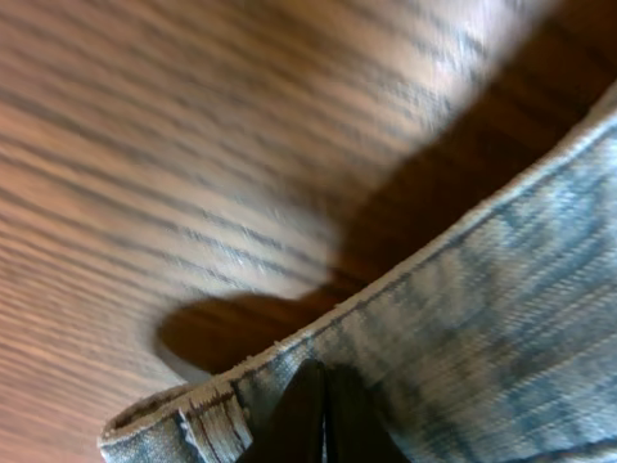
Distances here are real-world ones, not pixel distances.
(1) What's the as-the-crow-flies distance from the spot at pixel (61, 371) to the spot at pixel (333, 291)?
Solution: 8.9 cm.
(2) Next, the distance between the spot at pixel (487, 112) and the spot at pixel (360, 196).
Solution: 3.1 cm.
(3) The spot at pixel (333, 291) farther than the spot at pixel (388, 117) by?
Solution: 2.2 cm.
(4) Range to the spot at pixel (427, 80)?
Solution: 8.0 cm.
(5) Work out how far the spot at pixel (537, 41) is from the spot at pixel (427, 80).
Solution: 2.1 cm.
